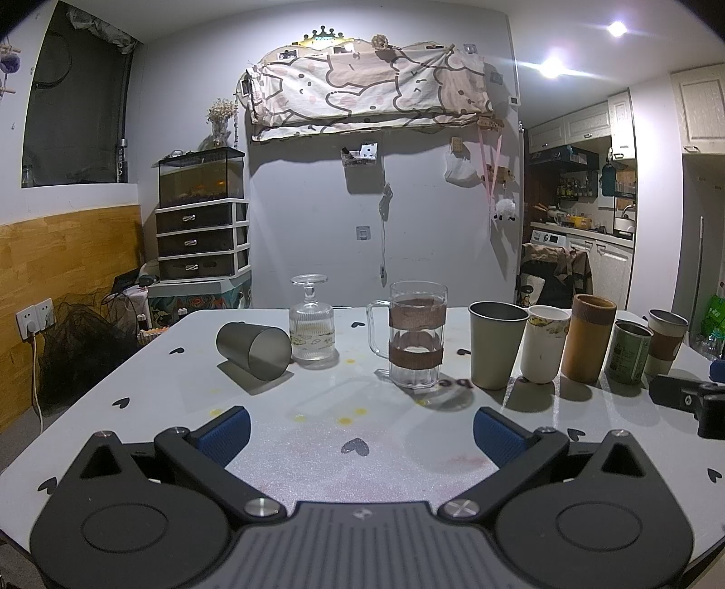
Where along the depth axis is the spot at 105,274, counting from the camera? Answer: 1036 mm.
Of the two, the spot at 334,377 and the spot at 266,135, which is closest to the camera? Answer: The spot at 334,377.
Depth of the spot at 587,176 from the viewer? Answer: 2450 mm.
Ranking the spot at 393,388 and the spot at 603,104 by distance from the camera, which comes out farther? Answer: The spot at 603,104.
distance camera the spot at 261,172 Answer: 1197 mm.
